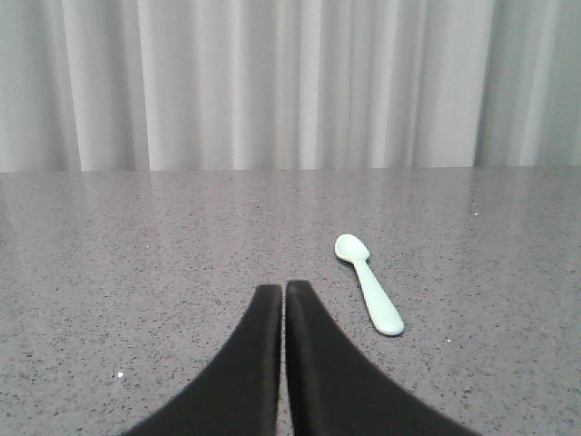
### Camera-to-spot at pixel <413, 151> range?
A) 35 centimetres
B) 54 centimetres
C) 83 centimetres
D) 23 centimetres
C) 83 centimetres

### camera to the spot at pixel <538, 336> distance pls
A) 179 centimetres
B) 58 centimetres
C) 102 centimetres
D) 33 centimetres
D) 33 centimetres

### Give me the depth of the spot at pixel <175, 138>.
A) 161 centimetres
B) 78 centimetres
B) 78 centimetres

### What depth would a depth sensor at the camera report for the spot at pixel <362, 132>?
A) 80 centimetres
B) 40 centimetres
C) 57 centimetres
A) 80 centimetres

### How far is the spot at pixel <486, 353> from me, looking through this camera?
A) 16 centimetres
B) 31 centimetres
B) 31 centimetres

